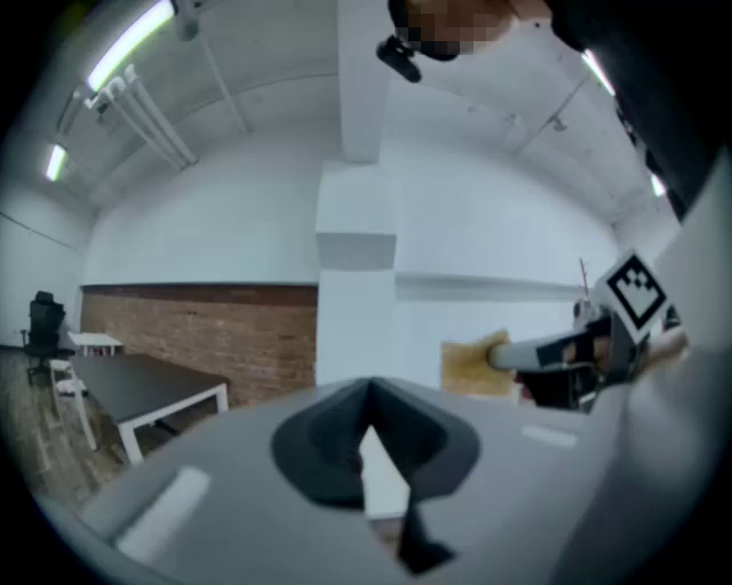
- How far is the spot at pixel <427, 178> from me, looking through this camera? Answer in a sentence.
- Measured from the camera, the spot at pixel <427, 178> is 109.1 cm away.
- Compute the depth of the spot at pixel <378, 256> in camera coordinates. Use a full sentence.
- The camera's distance to the spot at pixel <378, 256> comes out to 86.8 cm.
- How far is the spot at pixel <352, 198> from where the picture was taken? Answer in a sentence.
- The spot at pixel <352, 198> lies at roughly 82.7 cm from the camera.
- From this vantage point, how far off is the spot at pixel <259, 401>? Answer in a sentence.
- The range from the camera to the spot at pixel <259, 401> is 90.0 cm.
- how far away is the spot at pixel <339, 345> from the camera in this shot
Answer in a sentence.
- Along the camera's viewing axis, the spot at pixel <339, 345> is 83.0 cm out.
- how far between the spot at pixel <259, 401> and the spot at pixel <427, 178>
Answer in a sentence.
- The segment joining the spot at pixel <259, 401> and the spot at pixel <427, 178> has a length of 193.3 cm.
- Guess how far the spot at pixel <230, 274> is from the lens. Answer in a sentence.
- The estimated depth of the spot at pixel <230, 274> from the camera is 90.9 cm.
